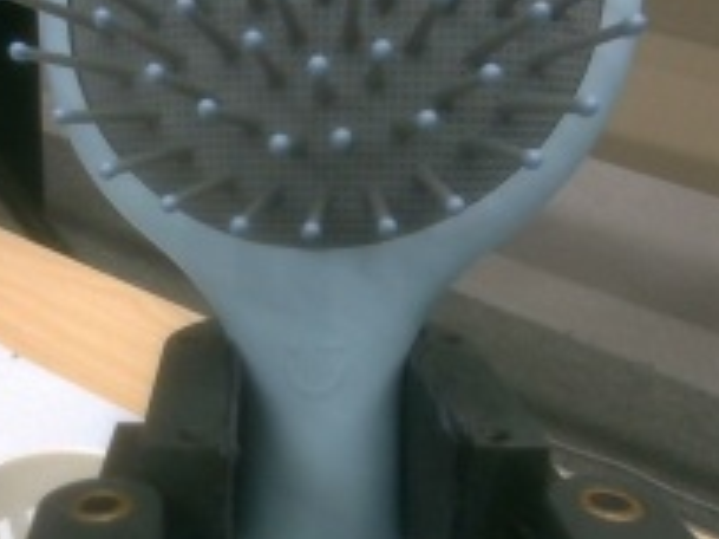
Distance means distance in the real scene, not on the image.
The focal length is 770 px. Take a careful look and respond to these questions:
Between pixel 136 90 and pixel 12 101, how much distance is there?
159.9 centimetres

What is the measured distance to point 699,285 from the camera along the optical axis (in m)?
1.860

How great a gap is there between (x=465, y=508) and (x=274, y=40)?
0.053 metres

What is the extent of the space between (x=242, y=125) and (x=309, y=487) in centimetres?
4.2

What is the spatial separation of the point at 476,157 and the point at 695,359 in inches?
65.54

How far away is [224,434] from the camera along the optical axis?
0.249ft

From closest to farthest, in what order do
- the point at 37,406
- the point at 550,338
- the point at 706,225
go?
the point at 37,406, the point at 550,338, the point at 706,225

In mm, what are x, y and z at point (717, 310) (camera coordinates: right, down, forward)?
(759, 93, 1784)

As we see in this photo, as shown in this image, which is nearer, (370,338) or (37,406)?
(370,338)

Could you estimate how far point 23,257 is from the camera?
43.9cm

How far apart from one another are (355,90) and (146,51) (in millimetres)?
23

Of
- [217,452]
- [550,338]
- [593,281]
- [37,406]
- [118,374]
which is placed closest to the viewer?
[217,452]

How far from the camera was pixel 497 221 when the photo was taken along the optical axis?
9.0cm

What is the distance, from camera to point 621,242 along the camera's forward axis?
1.975 meters

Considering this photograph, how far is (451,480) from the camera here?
0.078 m

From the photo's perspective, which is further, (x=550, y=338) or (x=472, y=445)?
(x=550, y=338)

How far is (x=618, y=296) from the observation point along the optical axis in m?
1.769

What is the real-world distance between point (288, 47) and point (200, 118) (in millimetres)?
12

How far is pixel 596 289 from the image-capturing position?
1784mm

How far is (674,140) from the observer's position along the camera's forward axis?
1.505 m

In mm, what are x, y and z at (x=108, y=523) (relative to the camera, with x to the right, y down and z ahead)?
(-22, 22, 64)

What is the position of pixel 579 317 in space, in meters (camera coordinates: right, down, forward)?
(0.446, 0.103, 1.678)

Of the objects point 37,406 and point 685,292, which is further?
point 685,292
